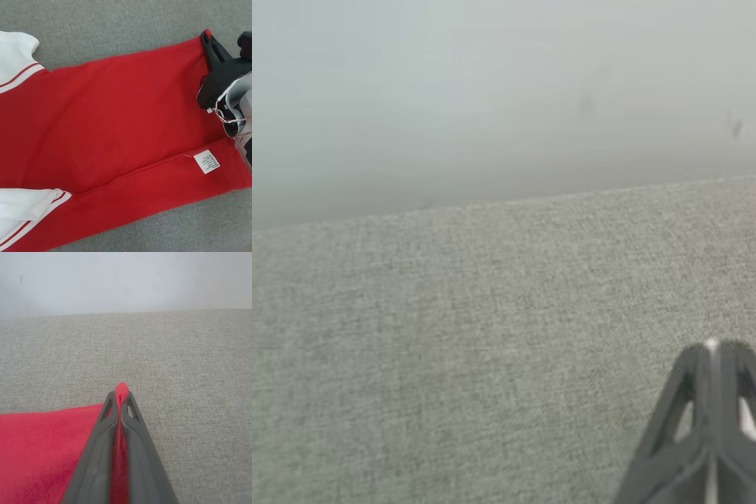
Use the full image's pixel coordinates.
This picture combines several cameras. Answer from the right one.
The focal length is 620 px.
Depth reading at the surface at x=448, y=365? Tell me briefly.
Close to 6.2 inches.
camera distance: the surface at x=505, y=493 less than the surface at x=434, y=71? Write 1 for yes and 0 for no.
1
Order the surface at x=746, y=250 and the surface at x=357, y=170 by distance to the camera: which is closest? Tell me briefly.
Looks like the surface at x=746, y=250.
